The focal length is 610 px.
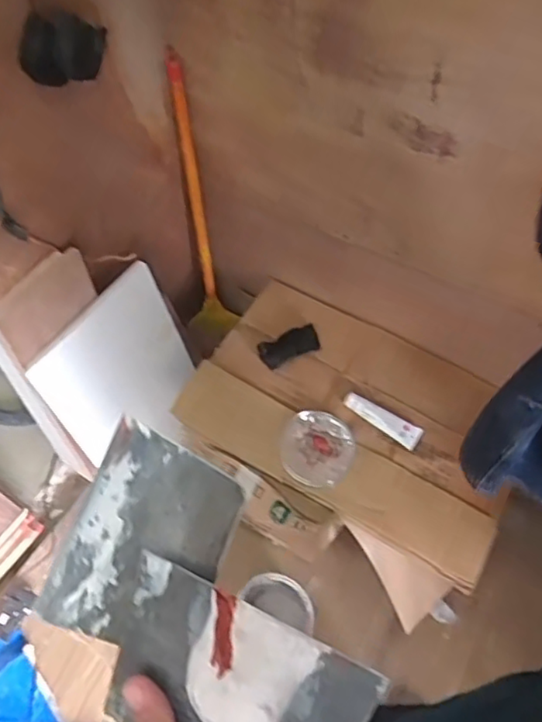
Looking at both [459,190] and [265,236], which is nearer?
[459,190]

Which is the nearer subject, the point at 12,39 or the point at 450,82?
the point at 12,39

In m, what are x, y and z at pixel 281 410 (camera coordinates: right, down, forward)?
(0.022, 0.105, 1.318)

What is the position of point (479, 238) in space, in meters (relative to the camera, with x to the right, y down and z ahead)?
(0.384, -0.228, 1.148)

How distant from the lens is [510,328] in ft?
4.168

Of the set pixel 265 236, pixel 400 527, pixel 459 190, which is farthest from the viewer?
pixel 265 236

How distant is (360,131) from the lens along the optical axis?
1069mm

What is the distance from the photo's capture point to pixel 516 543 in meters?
1.588

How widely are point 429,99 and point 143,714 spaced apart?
3.028ft

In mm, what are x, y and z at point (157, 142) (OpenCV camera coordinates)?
(-229, -442, 1212)

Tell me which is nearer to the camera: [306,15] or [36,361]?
[306,15]

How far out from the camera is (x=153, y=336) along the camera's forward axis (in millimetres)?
1333

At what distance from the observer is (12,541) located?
1.453 metres

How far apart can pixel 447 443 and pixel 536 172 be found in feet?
1.876

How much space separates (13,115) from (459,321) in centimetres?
93.9

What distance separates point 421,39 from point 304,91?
9.07 inches

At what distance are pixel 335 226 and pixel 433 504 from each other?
0.590 m

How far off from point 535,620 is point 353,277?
3.124 feet

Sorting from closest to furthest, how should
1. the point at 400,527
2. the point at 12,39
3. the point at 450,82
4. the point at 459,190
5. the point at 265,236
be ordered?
the point at 12,39 → the point at 450,82 → the point at 459,190 → the point at 400,527 → the point at 265,236

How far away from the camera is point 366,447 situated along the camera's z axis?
1.277 metres

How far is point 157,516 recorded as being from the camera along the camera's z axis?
0.382 metres

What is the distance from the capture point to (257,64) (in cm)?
106.3

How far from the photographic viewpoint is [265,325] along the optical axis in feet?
5.070
